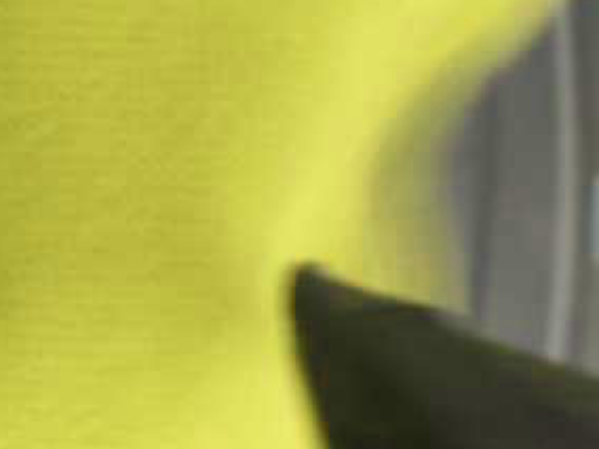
For the log: distance between the towel at (121, 24) and the surface at (70, 260), in mm? No need to be exact.
Answer:
31
Give me the depth of the towel at (121, 24). [mm] No need to be exact.
Answer:
167
Determine the distance from the surface at (515, 79) to the surface at (117, 74). [mm] No need to be exact.
Answer:
107
Which is nearest the camera out of the surface at (361, 376) and the surface at (70, 260)?
Answer:
surface at (361, 376)
For this image, determine the depth of the surface at (349, 268). [mm] No need to be exact.
Answer:
210
How much distance separates the camera from the surface at (222, 140), in mm? No need to be exact.
Answer:
178
